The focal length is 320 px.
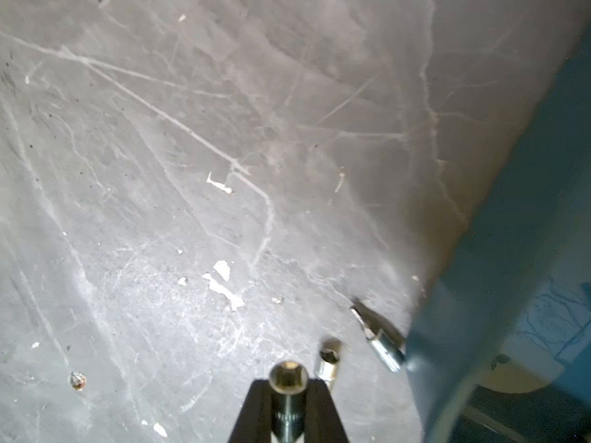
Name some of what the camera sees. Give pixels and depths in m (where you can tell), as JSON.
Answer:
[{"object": "storage box", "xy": [561, 220]}, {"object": "counter", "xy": [59, 171], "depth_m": 0.153}]

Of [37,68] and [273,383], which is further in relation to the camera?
[37,68]

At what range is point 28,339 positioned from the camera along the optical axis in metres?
0.171

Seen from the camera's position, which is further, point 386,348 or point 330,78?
point 386,348

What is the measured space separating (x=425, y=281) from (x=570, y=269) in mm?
63

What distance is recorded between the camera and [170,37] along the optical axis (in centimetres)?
14.0

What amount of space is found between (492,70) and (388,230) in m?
0.078

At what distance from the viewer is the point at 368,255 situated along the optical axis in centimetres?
15.9

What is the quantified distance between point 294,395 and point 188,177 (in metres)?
0.104

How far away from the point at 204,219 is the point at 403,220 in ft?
0.312

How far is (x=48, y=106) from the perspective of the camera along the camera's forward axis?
0.481 ft

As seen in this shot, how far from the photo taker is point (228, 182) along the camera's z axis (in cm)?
15.3

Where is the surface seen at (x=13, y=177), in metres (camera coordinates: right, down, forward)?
(-0.139, -0.020, 0.154)

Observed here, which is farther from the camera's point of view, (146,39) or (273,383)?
(146,39)

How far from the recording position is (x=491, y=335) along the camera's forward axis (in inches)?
3.71

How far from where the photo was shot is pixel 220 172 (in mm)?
152

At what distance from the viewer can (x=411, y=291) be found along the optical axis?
0.534ft

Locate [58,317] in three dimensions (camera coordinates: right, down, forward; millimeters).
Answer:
(-125, 47, 168)
